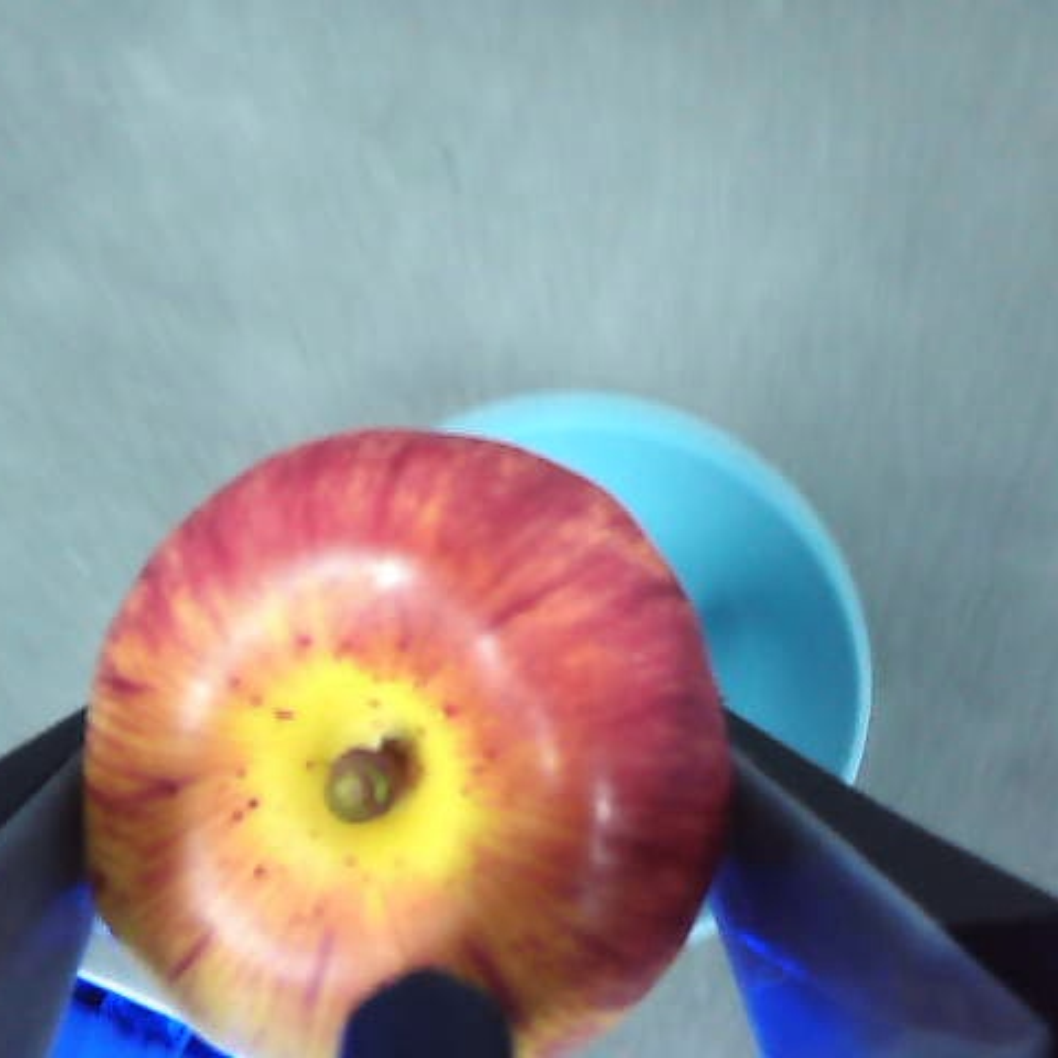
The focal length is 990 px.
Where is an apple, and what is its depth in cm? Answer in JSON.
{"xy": [406, 732], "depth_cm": 9.2}
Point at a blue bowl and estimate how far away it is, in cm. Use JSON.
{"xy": [763, 574], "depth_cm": 22.9}
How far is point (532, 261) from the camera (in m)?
0.310
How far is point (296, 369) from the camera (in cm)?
30.1
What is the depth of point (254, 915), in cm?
9.0
